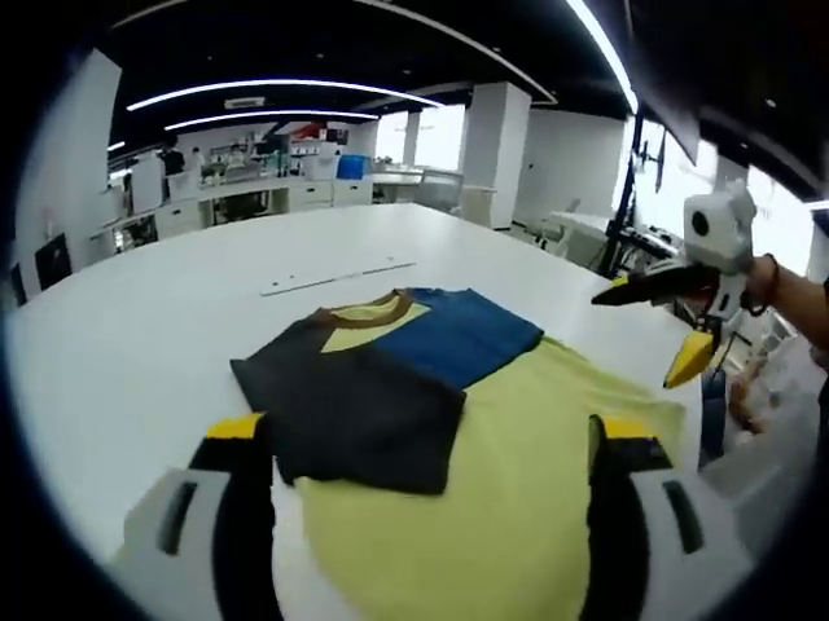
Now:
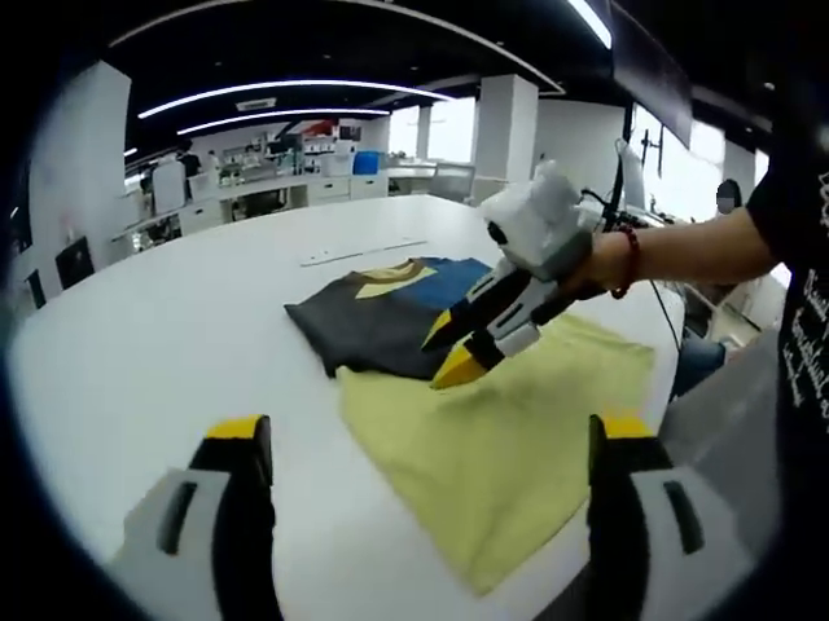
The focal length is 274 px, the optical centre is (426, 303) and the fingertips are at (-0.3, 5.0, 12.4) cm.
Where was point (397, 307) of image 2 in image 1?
[375, 369]
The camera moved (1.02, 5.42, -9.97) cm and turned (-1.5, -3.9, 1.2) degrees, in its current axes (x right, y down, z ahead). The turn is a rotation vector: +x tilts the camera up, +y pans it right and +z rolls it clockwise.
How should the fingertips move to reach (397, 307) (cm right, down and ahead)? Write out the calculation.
Same point in image 1: (375, 369)
Lens distortion: small
With the camera's turn undone = (375, 369) rotated by (1.5, 3.9, -1.2) degrees = (396, 362)
Disparity in y = 362 − 307 = 55 px
Pixels from centre = 362 − 303 = 59 px
Depth = (focal length × move down − pixels from centre × move ahead) ÷ disparity = (274 × 5.42 − 59 × (-9.97)) ÷ 55 = (1485.08 − (-588.23)) ÷ 55 = 2073.31 ÷ 55 = 37.7 cm
Right of the camera ≈ -4.2 cm
Down from the camera ≈ 0.5 cm
Offset = (right, down, depth) − fingertips = (-4.2, 0.5, 37.7) − (-0.3, 5.0, 12.4) = (-3.9, -4.5, 25.3) cm
Between the fingers? no
